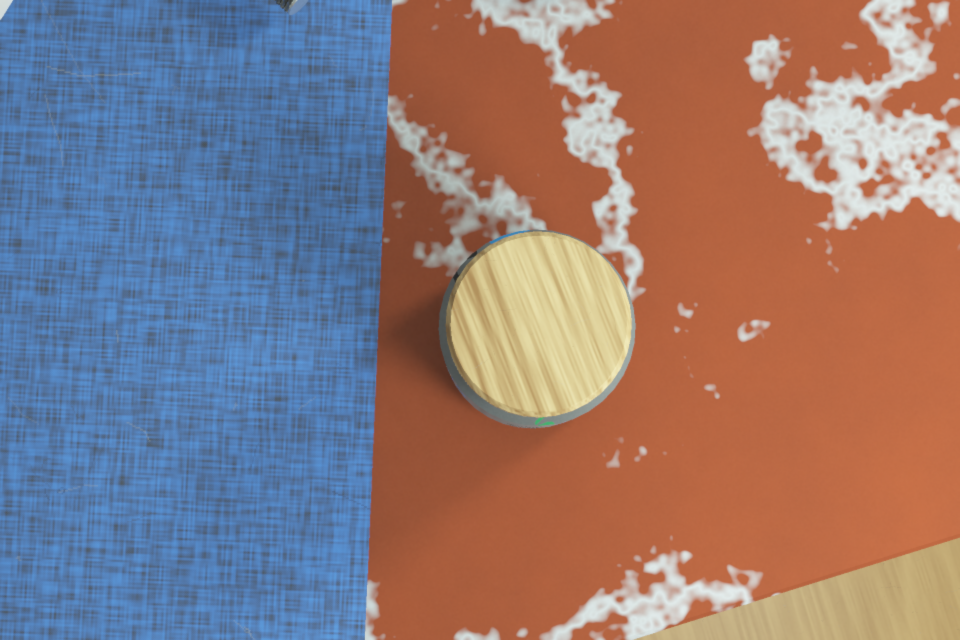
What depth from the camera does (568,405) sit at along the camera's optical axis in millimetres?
650

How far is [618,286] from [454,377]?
76mm

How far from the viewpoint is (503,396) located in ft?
2.133

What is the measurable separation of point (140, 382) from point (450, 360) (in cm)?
16.2

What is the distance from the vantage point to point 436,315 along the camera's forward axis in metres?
0.751

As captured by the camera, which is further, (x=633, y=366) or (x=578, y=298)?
(x=633, y=366)

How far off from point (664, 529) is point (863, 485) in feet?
0.300

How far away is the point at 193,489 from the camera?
74.4cm

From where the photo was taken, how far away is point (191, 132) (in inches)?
29.78

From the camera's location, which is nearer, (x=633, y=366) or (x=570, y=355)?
(x=570, y=355)

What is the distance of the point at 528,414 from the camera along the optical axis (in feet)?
2.135

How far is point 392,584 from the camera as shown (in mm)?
741

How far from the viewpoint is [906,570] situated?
149.3 cm

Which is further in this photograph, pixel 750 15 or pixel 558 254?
pixel 750 15

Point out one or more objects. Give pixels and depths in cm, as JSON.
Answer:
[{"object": "jar", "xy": [536, 328], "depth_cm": 65.2}]

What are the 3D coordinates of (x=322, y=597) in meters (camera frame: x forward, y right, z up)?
(0.740, -0.070, -0.123)

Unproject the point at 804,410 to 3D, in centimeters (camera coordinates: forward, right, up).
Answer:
(74.7, 14.6, -4.1)

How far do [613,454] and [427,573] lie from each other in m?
0.099
